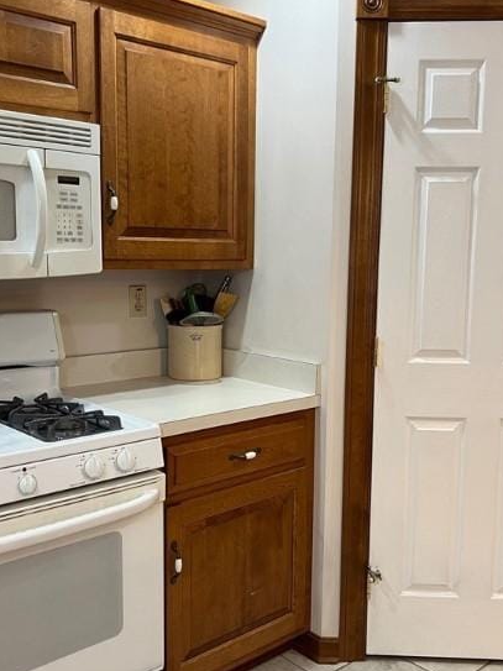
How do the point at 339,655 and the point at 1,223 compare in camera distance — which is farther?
the point at 339,655

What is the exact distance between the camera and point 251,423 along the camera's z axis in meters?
2.18

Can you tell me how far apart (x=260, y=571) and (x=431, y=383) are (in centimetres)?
82

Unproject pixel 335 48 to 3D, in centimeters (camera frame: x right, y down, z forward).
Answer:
(26, -89, 222)

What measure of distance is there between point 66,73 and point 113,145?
234mm

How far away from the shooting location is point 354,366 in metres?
2.32

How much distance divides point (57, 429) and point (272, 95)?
137 centimetres

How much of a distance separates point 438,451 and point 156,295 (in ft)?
3.84

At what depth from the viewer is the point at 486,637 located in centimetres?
239

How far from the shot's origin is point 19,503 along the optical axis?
1632 mm

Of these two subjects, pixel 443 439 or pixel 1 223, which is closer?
pixel 1 223

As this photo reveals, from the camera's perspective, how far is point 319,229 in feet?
7.56

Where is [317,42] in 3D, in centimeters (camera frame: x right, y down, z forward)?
(21, -93, 227)

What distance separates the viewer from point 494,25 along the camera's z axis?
2162 millimetres

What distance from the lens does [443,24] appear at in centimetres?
217

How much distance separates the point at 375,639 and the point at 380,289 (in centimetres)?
119

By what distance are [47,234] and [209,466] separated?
2.65 ft

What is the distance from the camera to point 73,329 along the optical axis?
2.47 meters

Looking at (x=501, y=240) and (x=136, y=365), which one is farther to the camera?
(x=136, y=365)

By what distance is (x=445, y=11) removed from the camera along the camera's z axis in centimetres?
216

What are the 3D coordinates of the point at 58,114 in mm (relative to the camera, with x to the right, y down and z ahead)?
(-545, -625, 2017)
